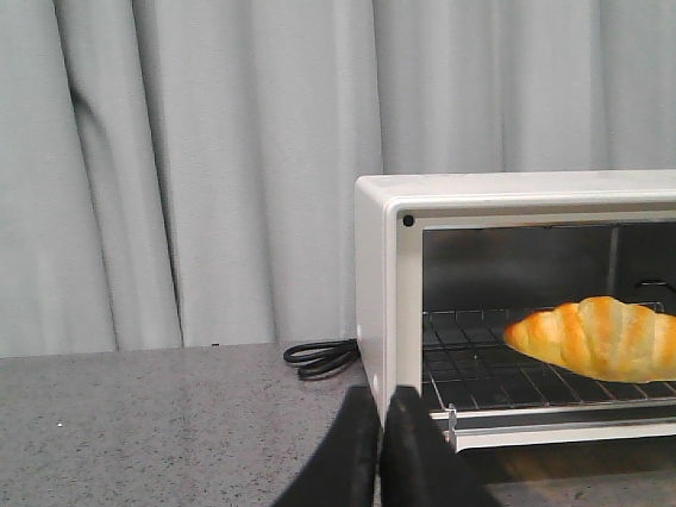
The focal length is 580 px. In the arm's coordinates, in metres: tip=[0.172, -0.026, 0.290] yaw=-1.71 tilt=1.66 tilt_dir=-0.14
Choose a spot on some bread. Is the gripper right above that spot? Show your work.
Bread: pixel (601, 338)
Going straight down, the gripper lands: below the image
Offset right in the image ≈ 0.155 m
Offset up in the image ≈ 0.264 m
Image right, in the arm's axes = (cos(yaw), sin(yaw)) = (cos(-1.71), sin(-1.71)) = (-0.139, -0.990)
Image up, in the arm's axes = (-sin(yaw), cos(yaw)) = (0.990, -0.139)
Move = offset right · image right + offset up · image up = 0.155 · (-0.139, -0.990) + 0.264 · (0.990, -0.139) = (0.240, -0.190) m
New position = tip + move = (0.172, -0.026) + (0.240, -0.190) = (0.412, -0.216) m
Length of the move = √(0.240² + (-0.190)²) = 0.306 m
Lined up (within 0.02 m)? 0.306 ≥ 0.02, so no
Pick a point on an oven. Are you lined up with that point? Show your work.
Oven: pixel (614, 470)
Going straight down, the gripper lands: below the image
Offset right in the image ≈ 0.180 m
Offset up in the image ≈ 0.275 m
Image right, in the arm's axes = (cos(yaw), sin(yaw)) = (cos(-1.71), sin(-1.71)) = (-0.139, -0.990)
Image up, in the arm's axes = (-sin(yaw), cos(yaw)) = (0.990, -0.139)
Move = offset right · image right + offset up · image up = 0.180 · (-0.139, -0.990) + 0.275 · (0.990, -0.139) = (0.247, -0.216) m
New position = tip + move = (0.172, -0.026) + (0.247, -0.216) = (0.419, -0.242) m
Length of the move = √(0.247² + (-0.216)²) = 0.328 m
Lined up (within 0.02 m)? 0.328 ≥ 0.02, so no
